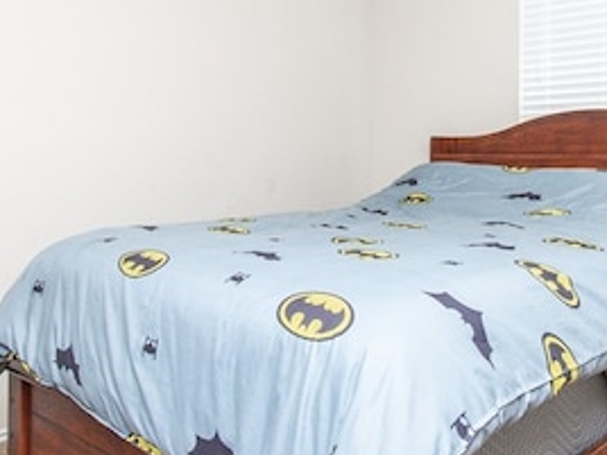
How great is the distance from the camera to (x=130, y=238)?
196cm

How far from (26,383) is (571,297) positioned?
140 centimetres

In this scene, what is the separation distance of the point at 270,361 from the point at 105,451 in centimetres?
65

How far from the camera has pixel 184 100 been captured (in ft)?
10.6

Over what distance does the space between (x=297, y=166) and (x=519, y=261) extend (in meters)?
2.25

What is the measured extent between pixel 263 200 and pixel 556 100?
152cm

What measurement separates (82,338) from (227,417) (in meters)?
0.56

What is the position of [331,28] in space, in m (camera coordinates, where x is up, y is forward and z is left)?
(1.11, 3.79, -0.16)

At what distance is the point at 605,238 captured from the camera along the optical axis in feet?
6.28

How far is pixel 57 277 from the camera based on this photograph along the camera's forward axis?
1.88 metres

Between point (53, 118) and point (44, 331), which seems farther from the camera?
point (53, 118)

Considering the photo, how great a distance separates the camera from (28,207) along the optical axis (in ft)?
9.43

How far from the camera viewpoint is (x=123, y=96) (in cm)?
306

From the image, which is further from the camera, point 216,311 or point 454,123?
point 454,123

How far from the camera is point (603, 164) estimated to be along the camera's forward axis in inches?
106

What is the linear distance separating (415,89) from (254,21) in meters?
0.95

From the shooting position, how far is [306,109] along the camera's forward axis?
12.2 feet

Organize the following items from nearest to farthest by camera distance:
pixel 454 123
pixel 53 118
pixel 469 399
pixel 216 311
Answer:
pixel 469 399
pixel 216 311
pixel 53 118
pixel 454 123

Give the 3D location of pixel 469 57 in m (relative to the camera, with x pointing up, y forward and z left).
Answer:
(0.88, 3.46, -0.86)

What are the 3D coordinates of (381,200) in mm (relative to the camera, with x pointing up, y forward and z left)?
(128, 3078, -354)

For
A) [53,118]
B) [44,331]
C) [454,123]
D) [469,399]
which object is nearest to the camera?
[469,399]

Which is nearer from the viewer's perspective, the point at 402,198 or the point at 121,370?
the point at 121,370

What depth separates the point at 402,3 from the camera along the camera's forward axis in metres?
3.76
